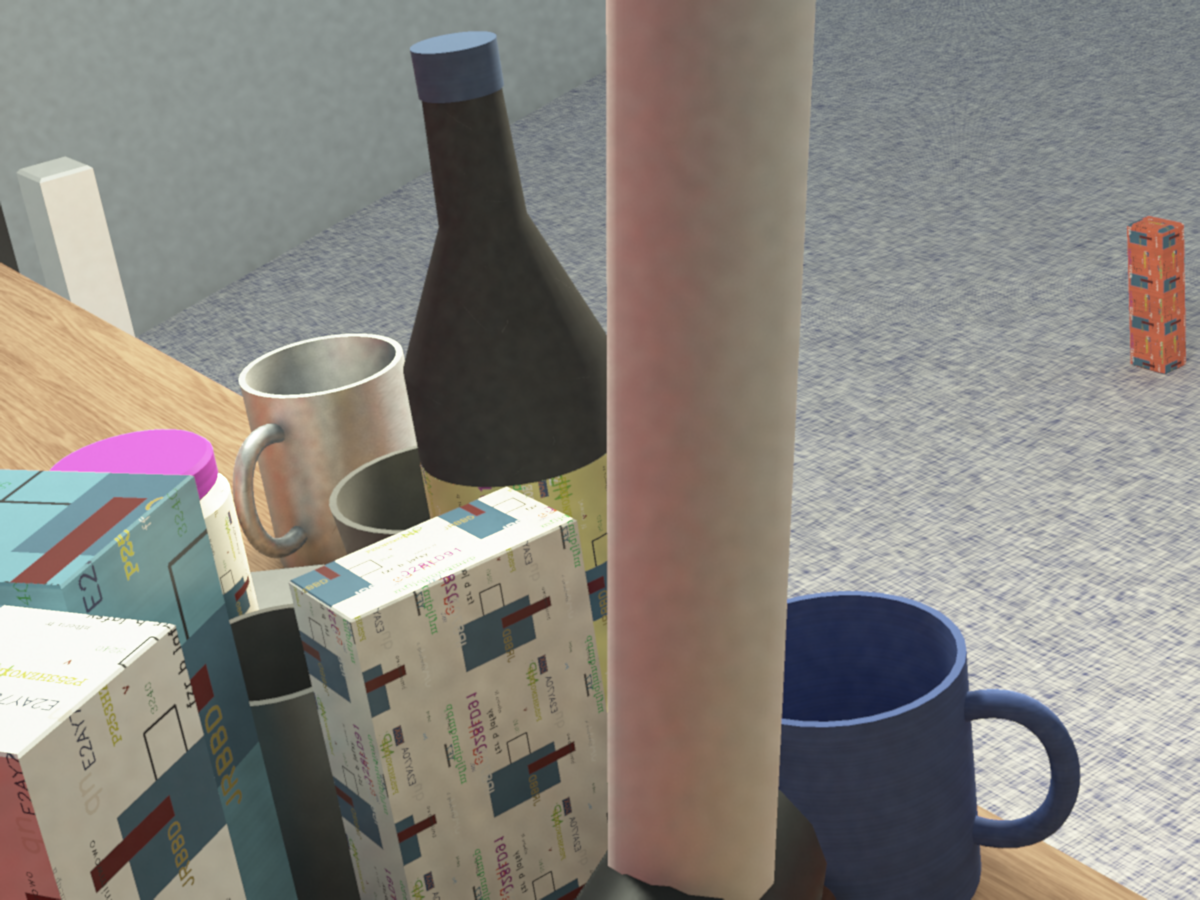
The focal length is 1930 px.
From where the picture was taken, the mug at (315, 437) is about 0.94m away.
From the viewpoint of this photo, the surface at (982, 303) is 3.56m away.
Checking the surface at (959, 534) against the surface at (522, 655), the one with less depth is the surface at (522, 655).
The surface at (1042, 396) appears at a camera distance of 3.15m.
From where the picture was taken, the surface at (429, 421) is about 0.69m away.
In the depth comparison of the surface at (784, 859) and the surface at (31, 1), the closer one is the surface at (784, 859).
